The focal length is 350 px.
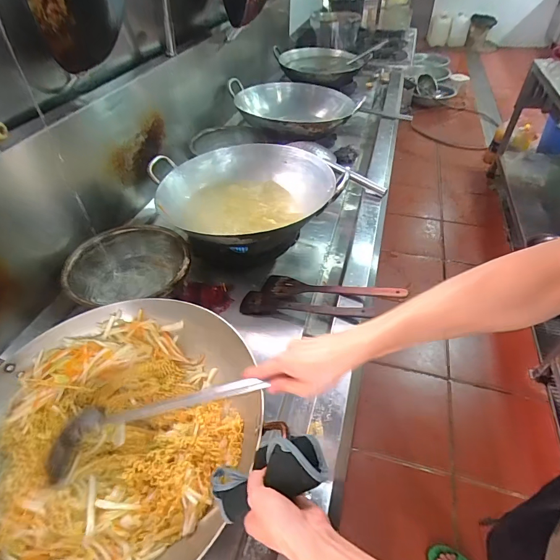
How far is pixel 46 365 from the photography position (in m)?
0.64

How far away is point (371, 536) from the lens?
1172 mm

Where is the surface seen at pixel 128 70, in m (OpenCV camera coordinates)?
(-0.491, -0.680, 1.137)

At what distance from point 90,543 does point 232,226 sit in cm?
71.4

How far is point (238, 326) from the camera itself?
856 mm

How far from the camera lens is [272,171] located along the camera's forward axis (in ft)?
3.77

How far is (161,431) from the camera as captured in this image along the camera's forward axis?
0.62m

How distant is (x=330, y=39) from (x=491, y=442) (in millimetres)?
2588

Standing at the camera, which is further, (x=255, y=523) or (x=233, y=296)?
(x=233, y=296)

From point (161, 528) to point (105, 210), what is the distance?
3.315 ft

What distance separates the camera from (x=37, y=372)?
2.099 feet

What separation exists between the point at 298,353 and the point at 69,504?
1.347ft

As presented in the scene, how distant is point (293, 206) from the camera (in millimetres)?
1077

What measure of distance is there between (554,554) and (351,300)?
53.7cm

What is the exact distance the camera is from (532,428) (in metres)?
1.50

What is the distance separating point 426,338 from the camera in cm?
40.4

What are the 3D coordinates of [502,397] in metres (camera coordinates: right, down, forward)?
(0.982, 0.521, 1.548)

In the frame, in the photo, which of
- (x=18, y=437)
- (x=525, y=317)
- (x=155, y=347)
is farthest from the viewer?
(x=155, y=347)

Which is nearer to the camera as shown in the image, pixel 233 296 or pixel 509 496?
pixel 233 296

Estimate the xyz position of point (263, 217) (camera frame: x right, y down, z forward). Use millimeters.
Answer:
(-48, -182, 1018)

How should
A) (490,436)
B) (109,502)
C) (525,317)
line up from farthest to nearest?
(490,436) > (109,502) > (525,317)

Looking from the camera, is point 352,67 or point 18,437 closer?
point 18,437

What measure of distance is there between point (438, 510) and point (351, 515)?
0.999ft
